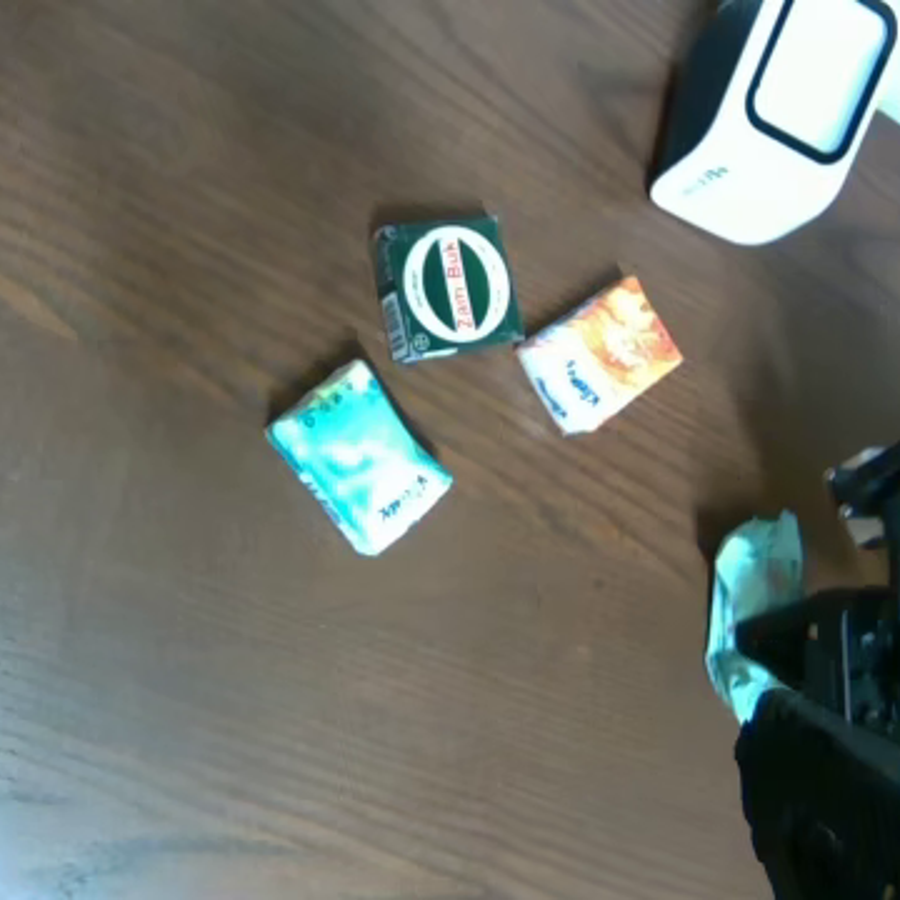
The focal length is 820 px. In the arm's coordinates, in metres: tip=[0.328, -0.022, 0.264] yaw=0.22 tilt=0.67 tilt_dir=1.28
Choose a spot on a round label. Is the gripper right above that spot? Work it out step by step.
Round label: at (456, 273)
Going straight down, the gripper lands at: (111, 596)
Error right in the image ≈ 0.152 m
Error up in the image ≈ 0.153 m
Image right, in the arm's axes = (cos(yaw), sin(yaw)) = (cos(0.22), sin(0.22)) = (0.976, 0.218)
Image up, in the arm's axes = (-sin(yaw), cos(yaw)) = (-0.218, 0.976)
Move = error right × image right + error up × image up = 0.152 × (0.976, 0.218) + 0.153 × (-0.218, 0.976) = (0.115, 0.182) m
New position = tip + move = (0.328, -0.022) + (0.115, 0.182) = (0.443, 0.160) m
Length of the move = √(0.115² + 0.182²) = 0.215 m
Lined up (within 0.02 m)? 0.215 ≥ 0.02, so no
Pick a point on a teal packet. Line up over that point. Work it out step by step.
Teal packet: at (351, 451)
Going straight down, the gripper lands at: (111, 596)
Error right in the image ≈ 0.097 m
Error up in the image ≈ 0.064 m
Image right, in the arm's axes = (cos(yaw), sin(yaw)) = (cos(0.22), sin(0.22)) = (0.976, 0.218)
Image up, in the arm's axes = (-sin(yaw), cos(yaw)) = (-0.218, 0.976)
Move = error right × image right + error up × image up = 0.097 × (0.976, 0.218) + 0.064 × (-0.218, 0.976) = (0.081, 0.084) m
New position = tip + move = (0.328, -0.022) + (0.081, 0.084) = (0.409, 0.062) m
Length of the move = √(0.081² + 0.084²) = 0.117 m
Lined up before the move (within 0.02 m)? 0.117 ≥ 0.02, so no
